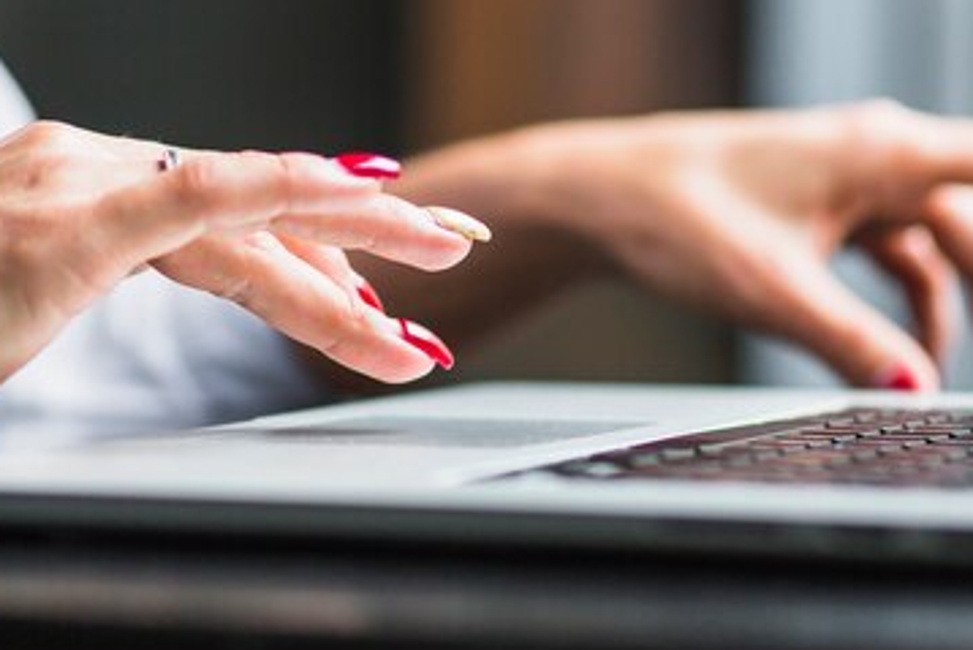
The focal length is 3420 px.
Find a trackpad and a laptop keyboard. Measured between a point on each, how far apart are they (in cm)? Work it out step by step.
Trackpad: at (425, 433), depth ≈ 69.3 cm
Laptop keyboard: at (871, 452), depth ≈ 63.5 cm
Offset across the image ≈ 8.3 cm
Depth offset = 69.3 - 63.5 = 5.8 cm
Straight-line distance = √(offset across the image² + depth offset²) = √(8.3² + 5.8²) = 10.1 cm
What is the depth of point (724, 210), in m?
1.027
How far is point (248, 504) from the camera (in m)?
0.574
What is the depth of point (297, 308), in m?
0.730
